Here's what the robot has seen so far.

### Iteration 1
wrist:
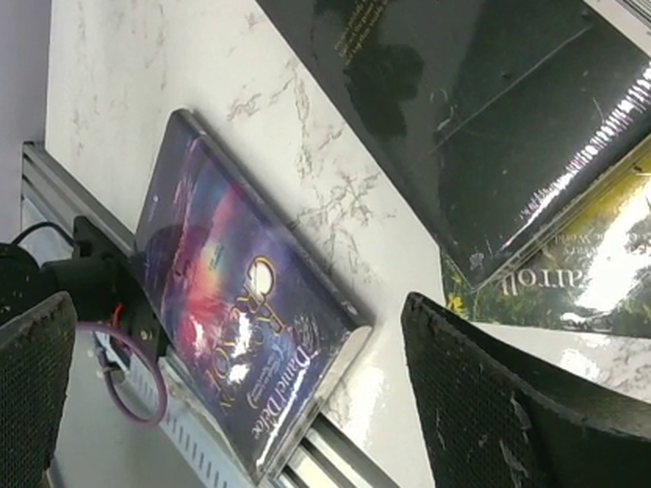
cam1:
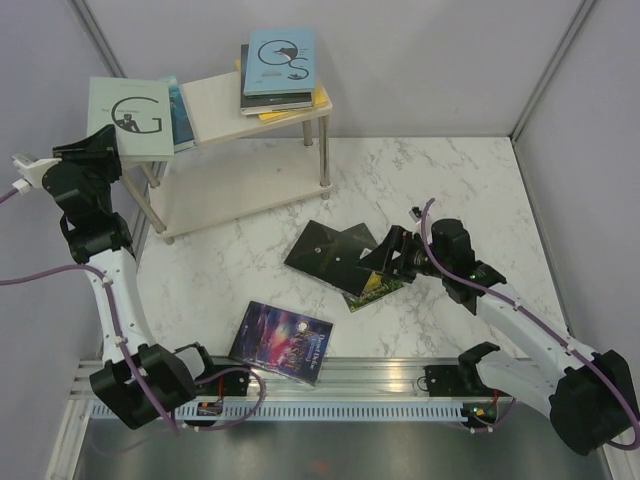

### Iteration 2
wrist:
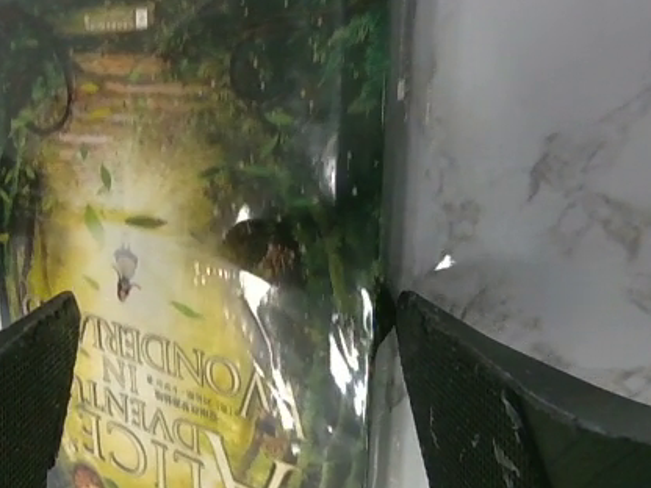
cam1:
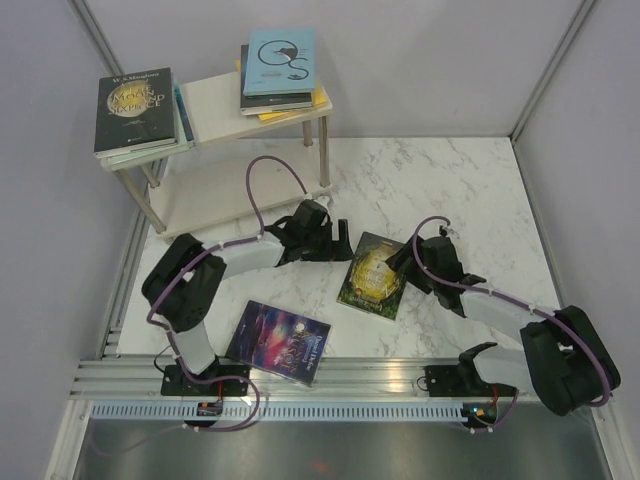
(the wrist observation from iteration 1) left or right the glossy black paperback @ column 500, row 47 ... right
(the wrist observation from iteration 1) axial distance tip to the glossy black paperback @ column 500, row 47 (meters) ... 0.11
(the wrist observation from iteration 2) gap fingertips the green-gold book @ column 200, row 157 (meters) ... 0.04
